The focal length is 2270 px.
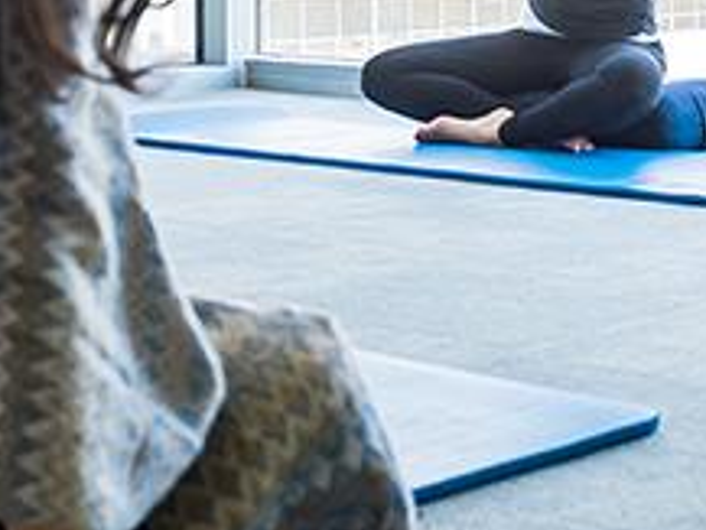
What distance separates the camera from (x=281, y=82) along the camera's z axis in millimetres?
6364

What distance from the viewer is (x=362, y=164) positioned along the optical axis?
14.3 ft

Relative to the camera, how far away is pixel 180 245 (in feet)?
11.4

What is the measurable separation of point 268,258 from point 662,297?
0.63 meters

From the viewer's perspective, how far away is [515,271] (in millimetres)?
3170

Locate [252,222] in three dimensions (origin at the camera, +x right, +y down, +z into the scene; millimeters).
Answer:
(-164, -69, 3685)

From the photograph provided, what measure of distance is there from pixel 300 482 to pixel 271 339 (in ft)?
0.34

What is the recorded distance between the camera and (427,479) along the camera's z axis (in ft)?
6.46

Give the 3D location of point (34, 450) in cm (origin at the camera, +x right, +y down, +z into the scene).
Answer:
(-17, 10, 123)

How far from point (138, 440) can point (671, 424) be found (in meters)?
1.05

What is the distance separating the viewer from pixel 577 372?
2510 millimetres

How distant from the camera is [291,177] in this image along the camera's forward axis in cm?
430

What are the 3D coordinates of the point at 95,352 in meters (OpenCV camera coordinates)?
(-0.14, 0.05, 1.26)

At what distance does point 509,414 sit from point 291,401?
68cm

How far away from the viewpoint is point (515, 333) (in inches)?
107

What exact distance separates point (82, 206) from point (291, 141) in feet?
11.3

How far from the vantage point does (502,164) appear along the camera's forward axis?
14.0 ft
